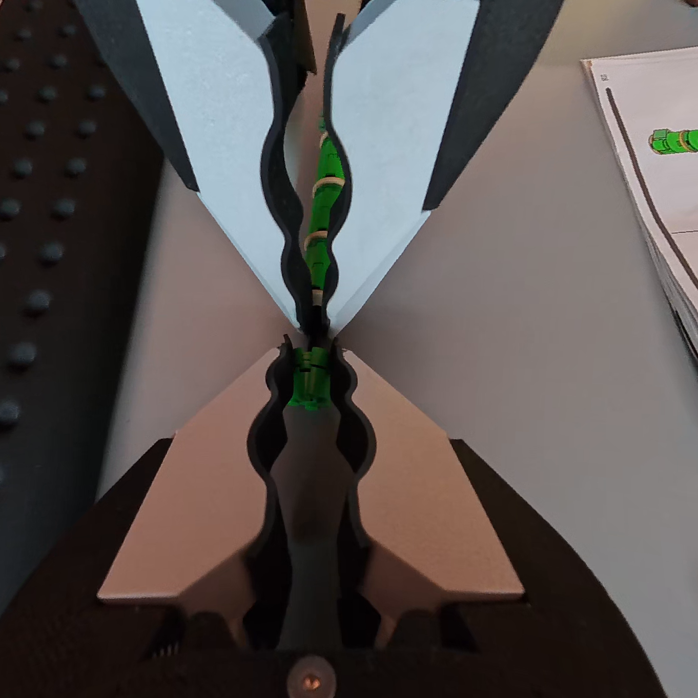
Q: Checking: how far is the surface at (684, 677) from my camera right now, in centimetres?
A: The surface at (684, 677) sits about 11.6 centimeters away.
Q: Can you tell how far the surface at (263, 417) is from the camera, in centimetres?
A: It's roughly 9.9 centimeters from the lens.
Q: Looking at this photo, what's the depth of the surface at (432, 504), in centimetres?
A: Depth: 7.7 centimeters.
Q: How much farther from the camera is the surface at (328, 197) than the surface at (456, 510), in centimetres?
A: Roughly 9.2 centimeters.
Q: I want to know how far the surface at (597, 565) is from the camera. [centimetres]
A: About 12.9 centimeters from the camera.
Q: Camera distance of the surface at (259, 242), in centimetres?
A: Estimated at 12.2 centimeters.
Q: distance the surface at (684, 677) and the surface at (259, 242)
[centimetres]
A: About 17.5 centimeters.
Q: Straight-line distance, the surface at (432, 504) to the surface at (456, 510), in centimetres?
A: About 0.5 centimeters apart.
